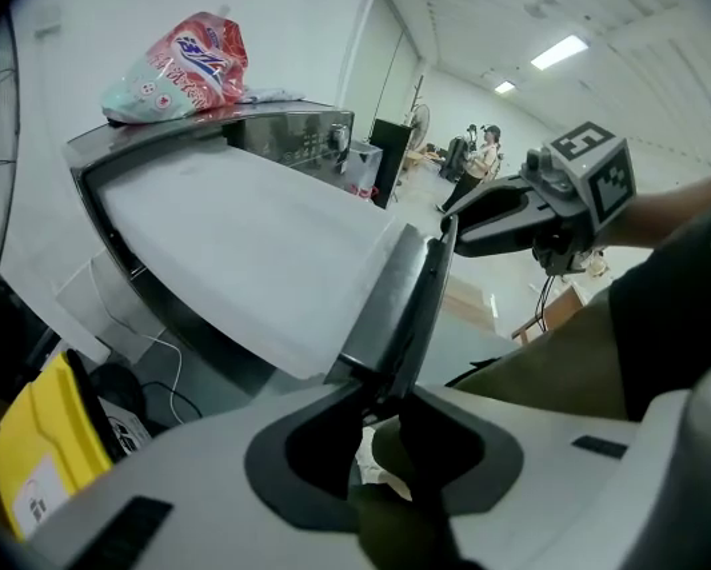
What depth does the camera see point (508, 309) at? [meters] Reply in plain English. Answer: The camera sees point (508, 309) at a depth of 1.820 m.
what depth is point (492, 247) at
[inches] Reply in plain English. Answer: Seen from the camera, point (492, 247) lies at a depth of 6.3 in.
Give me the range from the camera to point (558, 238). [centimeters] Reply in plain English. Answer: The range from the camera to point (558, 238) is 13.9 cm.
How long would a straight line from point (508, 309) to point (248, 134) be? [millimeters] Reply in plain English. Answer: The Euclidean distance from point (508, 309) to point (248, 134) measures 2456 mm.
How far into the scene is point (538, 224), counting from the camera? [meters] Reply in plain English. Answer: Point (538, 224) lies at roughly 0.130 m from the camera.
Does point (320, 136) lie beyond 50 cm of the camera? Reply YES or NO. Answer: NO
